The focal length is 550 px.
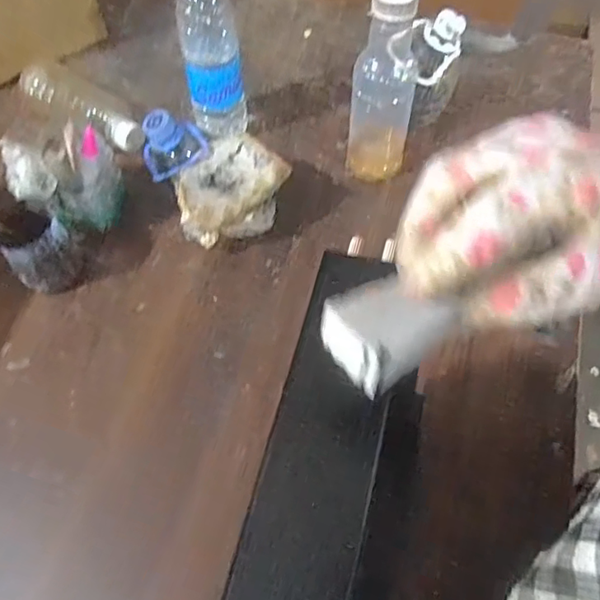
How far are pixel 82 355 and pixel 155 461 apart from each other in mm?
128

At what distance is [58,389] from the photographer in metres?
0.51

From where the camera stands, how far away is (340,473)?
0.899 feet

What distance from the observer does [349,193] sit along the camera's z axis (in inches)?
24.77

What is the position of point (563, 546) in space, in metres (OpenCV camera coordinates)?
(0.127, 0.118, 0.264)

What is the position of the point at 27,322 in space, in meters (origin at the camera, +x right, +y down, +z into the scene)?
(-0.269, 0.022, 0.541)

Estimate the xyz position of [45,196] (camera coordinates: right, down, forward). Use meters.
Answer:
(-0.247, -0.100, 0.532)

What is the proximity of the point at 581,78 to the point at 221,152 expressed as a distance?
0.48m

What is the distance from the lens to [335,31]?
0.78 meters

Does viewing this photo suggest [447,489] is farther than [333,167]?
No

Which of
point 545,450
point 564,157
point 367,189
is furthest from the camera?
point 367,189

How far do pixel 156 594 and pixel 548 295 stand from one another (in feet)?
1.24

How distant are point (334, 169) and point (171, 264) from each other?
0.726 ft

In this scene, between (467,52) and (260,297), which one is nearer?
(260,297)

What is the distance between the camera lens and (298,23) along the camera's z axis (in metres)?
0.79

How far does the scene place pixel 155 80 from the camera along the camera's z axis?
2.467 ft

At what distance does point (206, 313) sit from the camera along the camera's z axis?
55.4 cm

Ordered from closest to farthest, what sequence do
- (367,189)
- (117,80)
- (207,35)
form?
(207,35), (367,189), (117,80)

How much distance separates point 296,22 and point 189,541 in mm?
690

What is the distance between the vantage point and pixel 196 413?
0.50 metres

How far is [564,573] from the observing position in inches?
10.05

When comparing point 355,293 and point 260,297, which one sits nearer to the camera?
point 355,293

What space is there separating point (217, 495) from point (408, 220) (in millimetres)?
324
